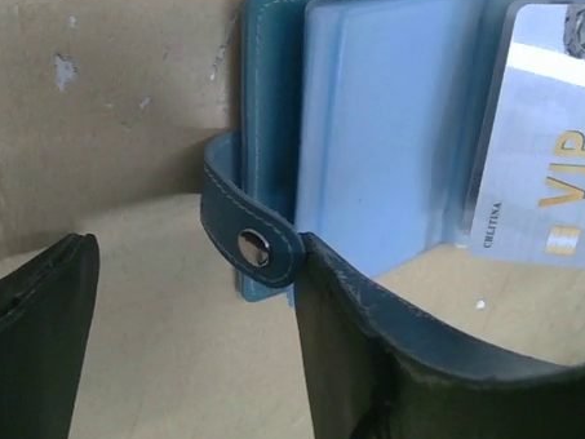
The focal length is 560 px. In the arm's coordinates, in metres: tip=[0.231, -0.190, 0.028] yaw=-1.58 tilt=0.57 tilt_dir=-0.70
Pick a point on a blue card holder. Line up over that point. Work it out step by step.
Blue card holder: at (261, 247)
Where the gripper would land: (171, 212)
Offset right in the image ≈ 0.010 m
Offset up in the image ≈ 0.009 m, after correcting for the viewing angle (in raw pixels, the point is below the landing spot)
Image right, in the arm's axes = (cos(yaw), sin(yaw)) = (cos(-1.58), sin(-1.58)) = (-0.009, -1.000)
Image up, in the arm's axes = (-sin(yaw), cos(yaw)) = (1.000, -0.009)
Move = offset right × image right + offset up × image up = 0.010 × (-0.009, -1.000) + 0.009 × (1.000, -0.009) = (0.009, -0.010) m
Goal = tip + move = (0.231, -0.190) + (0.009, -0.010) = (0.240, -0.200) m
Length of the move = √(0.009² + (-0.010)²) = 0.013 m
Lined up to begin with (within 0.02 m)? 0.013 < 0.02, so yes
